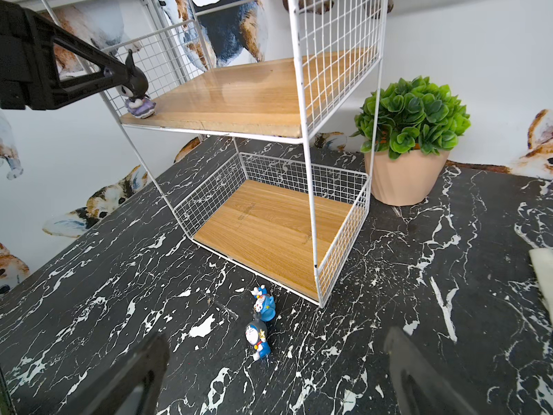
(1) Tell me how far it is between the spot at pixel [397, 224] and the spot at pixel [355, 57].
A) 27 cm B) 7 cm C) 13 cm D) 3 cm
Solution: A) 27 cm
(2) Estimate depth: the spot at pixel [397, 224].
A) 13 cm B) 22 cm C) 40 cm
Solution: C) 40 cm
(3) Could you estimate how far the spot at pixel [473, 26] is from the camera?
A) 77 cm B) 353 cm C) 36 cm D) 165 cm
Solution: C) 36 cm
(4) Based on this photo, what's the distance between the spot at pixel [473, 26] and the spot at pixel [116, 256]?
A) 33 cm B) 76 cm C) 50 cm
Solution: B) 76 cm
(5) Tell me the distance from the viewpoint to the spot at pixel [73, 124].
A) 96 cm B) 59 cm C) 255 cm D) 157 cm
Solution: B) 59 cm
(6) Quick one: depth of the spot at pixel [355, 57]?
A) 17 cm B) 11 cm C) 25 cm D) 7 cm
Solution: C) 25 cm
